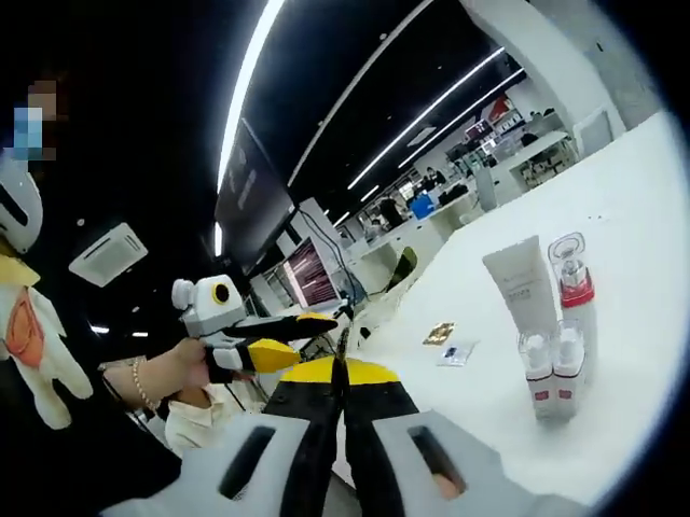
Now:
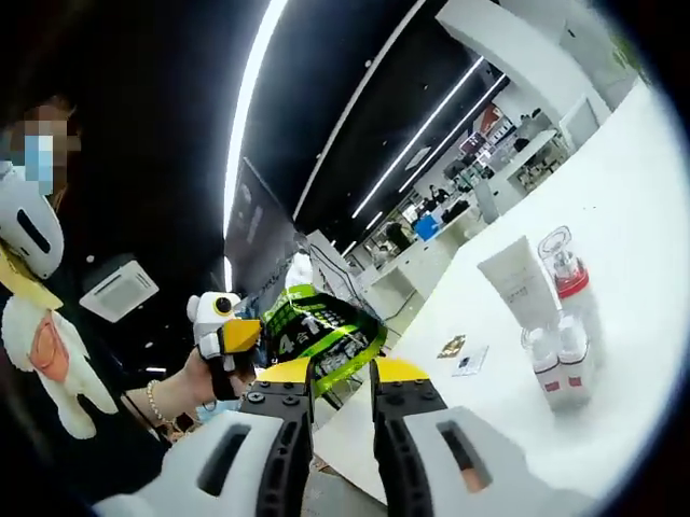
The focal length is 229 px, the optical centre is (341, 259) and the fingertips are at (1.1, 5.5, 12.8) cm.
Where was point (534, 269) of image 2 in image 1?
[541, 273]
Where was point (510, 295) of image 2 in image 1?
[511, 294]
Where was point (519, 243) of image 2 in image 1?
[529, 243]
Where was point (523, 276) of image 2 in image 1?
[529, 277]
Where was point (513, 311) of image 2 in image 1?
[512, 312]
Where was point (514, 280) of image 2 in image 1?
[519, 280]
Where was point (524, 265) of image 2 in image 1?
[532, 266]
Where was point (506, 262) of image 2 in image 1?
[513, 260]
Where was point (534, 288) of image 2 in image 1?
[538, 292]
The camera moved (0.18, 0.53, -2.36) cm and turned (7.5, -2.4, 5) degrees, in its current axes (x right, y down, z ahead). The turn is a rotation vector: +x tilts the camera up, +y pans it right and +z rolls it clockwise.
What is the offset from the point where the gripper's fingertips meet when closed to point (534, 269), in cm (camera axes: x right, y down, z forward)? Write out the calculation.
In image 1: (541, 273)
Lens distortion: too large to triangulate
Depth ≈ 15.2 cm
Right of the camera ≈ 17.4 cm
Down from the camera ≈ 0.9 cm
From the fingertips = (right, down, depth) - fingertips = (17.4, 0.9, 15.2) - (1.1, 5.5, 12.8) = (16.3, -4.6, 2.4) cm
Between the fingers? no
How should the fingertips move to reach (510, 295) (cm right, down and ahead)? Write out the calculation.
In image 1: (511, 294)
Lens distortion: too large to triangulate
Depth ≈ 17.8 cm
Right of the camera ≈ 16.6 cm
Down from the camera ≈ 3.6 cm
From the fingertips = (right, down, depth) - fingertips = (16.6, 3.6, 17.8) - (1.1, 5.5, 12.8) = (15.5, -1.9, 5.0) cm
Between the fingers? no
